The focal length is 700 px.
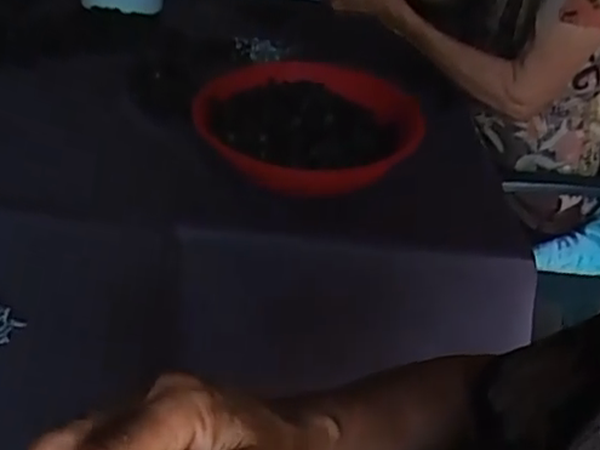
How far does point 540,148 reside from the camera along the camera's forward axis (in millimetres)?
942

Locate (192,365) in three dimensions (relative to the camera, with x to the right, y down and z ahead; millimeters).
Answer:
(-106, 139, 688)

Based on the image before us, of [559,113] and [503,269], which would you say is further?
[559,113]

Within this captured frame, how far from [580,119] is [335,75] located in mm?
331

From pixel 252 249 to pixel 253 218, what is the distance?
334 millimetres

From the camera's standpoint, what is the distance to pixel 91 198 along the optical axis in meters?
1.042

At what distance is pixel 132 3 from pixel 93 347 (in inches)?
30.05

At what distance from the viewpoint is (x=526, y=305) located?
0.721m

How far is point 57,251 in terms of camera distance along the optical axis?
613 millimetres

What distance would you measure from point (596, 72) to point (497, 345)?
384 millimetres

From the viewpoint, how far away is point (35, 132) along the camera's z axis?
3.339 ft

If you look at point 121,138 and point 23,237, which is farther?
point 121,138

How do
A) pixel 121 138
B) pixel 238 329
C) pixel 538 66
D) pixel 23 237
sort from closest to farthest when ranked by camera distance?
pixel 23 237 → pixel 238 329 → pixel 538 66 → pixel 121 138

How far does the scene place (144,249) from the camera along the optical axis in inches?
25.58

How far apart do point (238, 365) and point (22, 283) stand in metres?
0.219

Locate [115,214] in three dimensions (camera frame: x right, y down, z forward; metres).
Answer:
(-0.275, -0.016, 1.038)

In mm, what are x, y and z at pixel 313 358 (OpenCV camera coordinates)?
(13, 133, 699)

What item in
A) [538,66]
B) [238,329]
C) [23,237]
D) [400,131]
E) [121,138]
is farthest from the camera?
[121,138]

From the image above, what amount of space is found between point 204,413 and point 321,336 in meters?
0.432

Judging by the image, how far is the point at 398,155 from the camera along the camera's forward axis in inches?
28.72

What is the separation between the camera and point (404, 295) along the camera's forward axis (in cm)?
70.1

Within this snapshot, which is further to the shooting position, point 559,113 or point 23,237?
point 559,113

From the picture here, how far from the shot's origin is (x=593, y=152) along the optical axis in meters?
0.943
